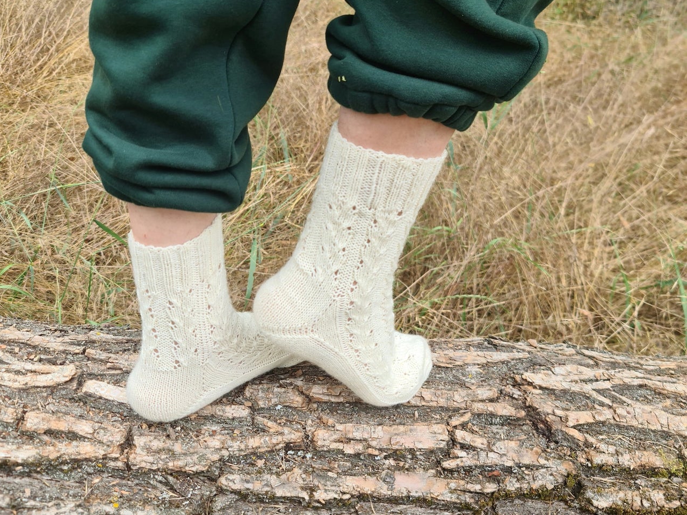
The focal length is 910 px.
Could you tell me how far apart the sweatpants elastic cuff near column 171, row 196 and the white knitted sock near column 353, row 274 really are?
Answer:
about 16.0 cm
Checking: how far is pixel column 208, row 311 from pixel column 422, row 59?
Answer:
about 28.3 cm
Which has the lower depth value, pixel column 510, row 49 or the white knitted sock near column 353, row 274?
Answer:
pixel column 510, row 49
Estimate the distance that separates pixel column 279, row 6 and pixel column 510, row 49.
Answer:
about 15.8 cm
Can you tell if pixel column 208, row 311 is closer to the camera than the sweatpants elastic cuff near column 171, row 196? True or false?
Answer:
false
Tell me the distance from the viewpoint to pixel column 279, row 6.
Answer:
about 62.0 cm
What's the camera's distance to pixel column 422, row 59?
Answer:
about 56.4 cm
